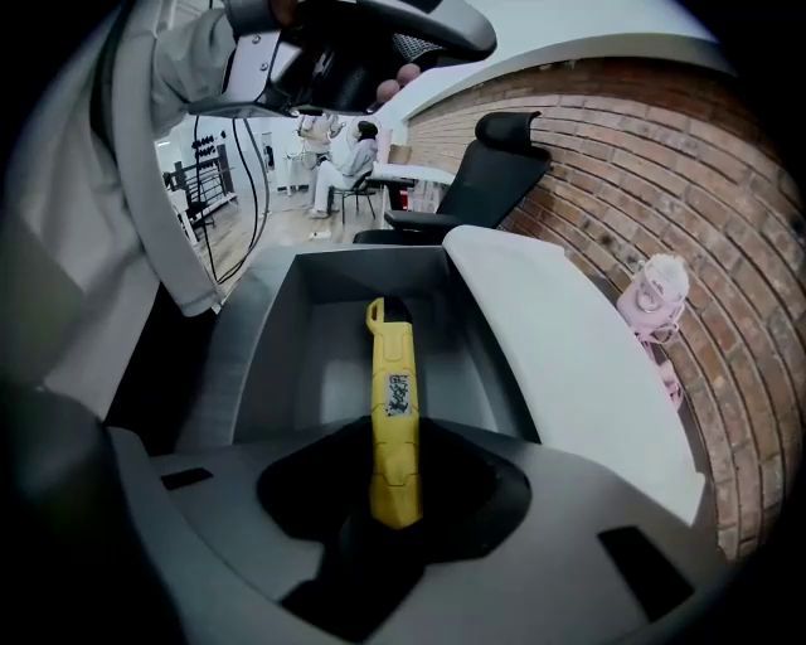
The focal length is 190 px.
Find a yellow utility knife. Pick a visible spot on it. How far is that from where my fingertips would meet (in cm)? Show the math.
Where the fingertips would meet: at (388, 413), depth ≈ 10.7 cm
Yellow utility knife: at (393, 430), depth ≈ 10.0 cm
Forward = object depth - fingertip depth = 10.0 - 10.7 = -0.7 cm
Right of the fingertips ≈ 0.3 cm
Down from the fingertips ≈ 0.7 cm
Straight-line distance = √(forward² + right² + down²) = √((-0.7)² + 0.3² + 0.7²) = 1.0 cm
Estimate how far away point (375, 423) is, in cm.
10.1
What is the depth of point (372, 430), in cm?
9.9
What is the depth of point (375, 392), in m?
0.109
